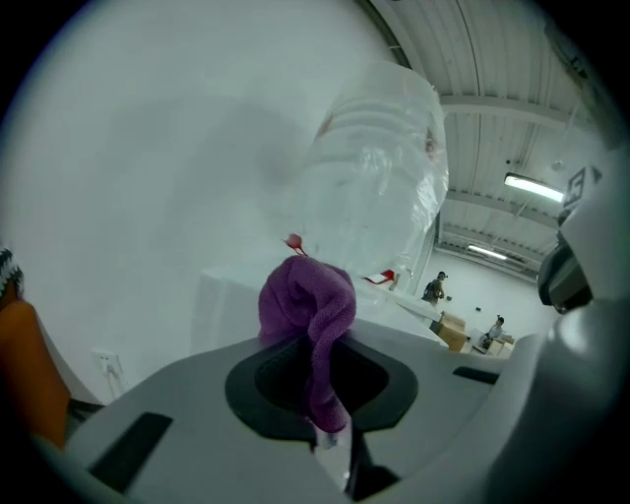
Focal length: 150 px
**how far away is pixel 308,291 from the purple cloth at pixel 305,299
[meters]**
about 0.006 m

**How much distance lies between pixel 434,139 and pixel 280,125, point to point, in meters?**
about 0.386 m

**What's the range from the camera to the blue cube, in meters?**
not in frame

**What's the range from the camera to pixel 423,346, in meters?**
about 0.122 m

